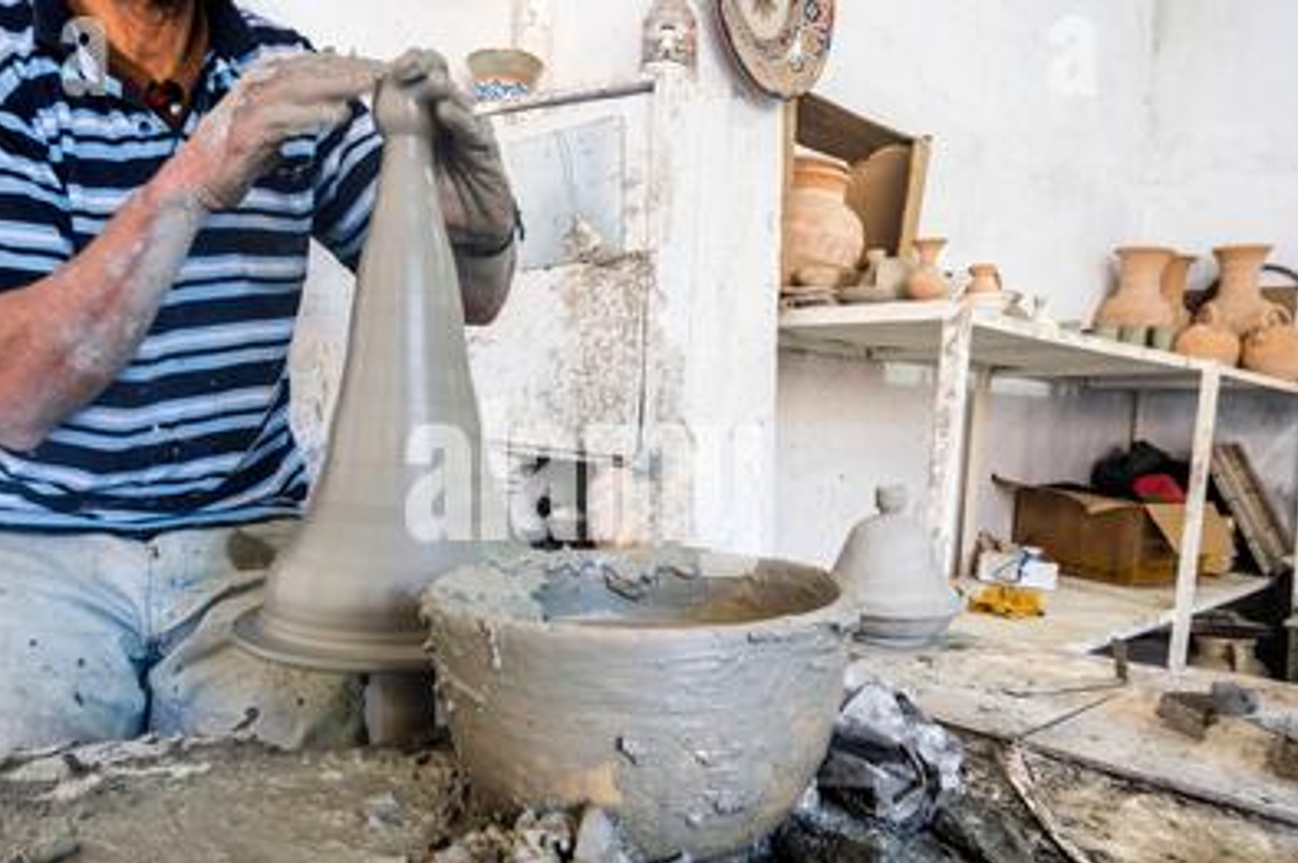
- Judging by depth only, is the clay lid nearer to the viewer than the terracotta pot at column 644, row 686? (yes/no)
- no
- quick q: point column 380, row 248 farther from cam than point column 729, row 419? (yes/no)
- no
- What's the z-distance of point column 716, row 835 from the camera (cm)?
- 79.0 cm
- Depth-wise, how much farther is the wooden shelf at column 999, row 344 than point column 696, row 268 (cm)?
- 57.6 cm
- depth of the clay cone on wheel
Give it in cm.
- 94.2 cm
